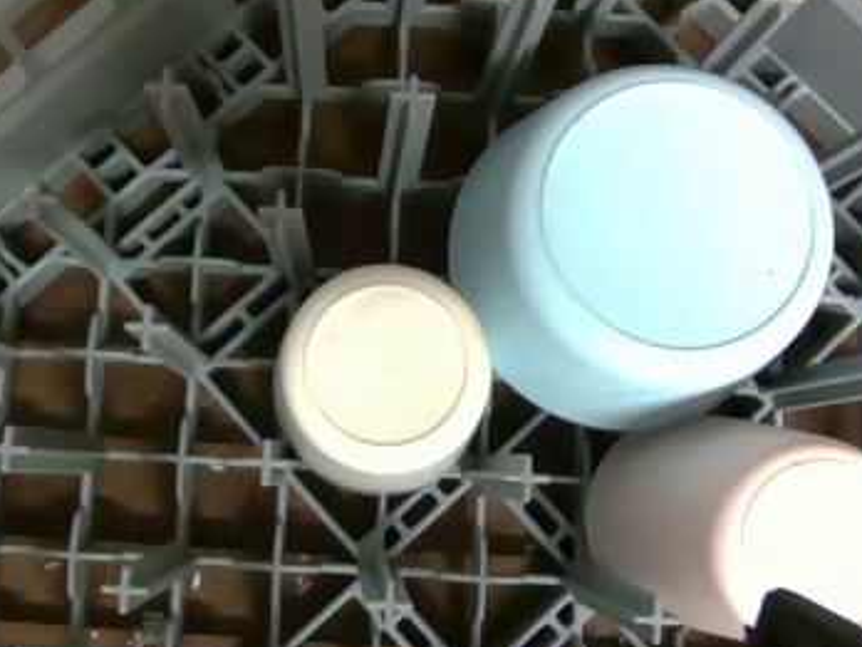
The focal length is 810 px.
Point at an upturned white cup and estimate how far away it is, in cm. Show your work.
Pixel: (382, 378)
Opposite edges: (276, 379), (491, 379)
Apparent size = 491 - 276 = 215 px
Physical size ≈ 6.0 cm
Depth = focal length × physical size / apparent size = 810 × 6.0 / 215 = 22.6 cm
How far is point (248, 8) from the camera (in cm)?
33.0
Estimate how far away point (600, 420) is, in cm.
27.7
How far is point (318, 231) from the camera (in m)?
0.33
